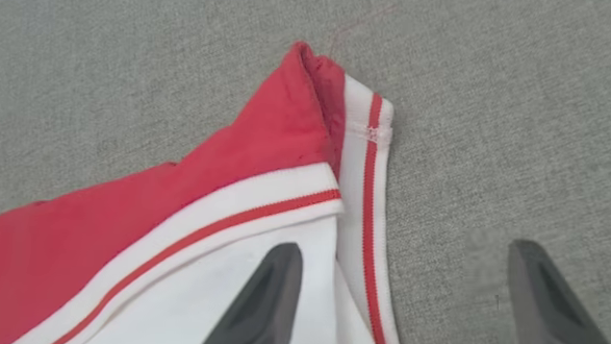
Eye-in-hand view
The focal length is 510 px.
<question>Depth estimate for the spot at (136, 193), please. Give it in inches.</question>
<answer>8.6in</answer>
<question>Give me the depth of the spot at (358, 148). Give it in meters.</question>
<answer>0.178m</answer>
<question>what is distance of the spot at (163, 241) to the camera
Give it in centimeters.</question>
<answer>18.3cm</answer>
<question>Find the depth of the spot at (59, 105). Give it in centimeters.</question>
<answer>27.4cm</answer>
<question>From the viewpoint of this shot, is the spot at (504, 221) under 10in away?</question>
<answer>yes</answer>
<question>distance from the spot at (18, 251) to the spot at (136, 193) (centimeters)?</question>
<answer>6.1cm</answer>
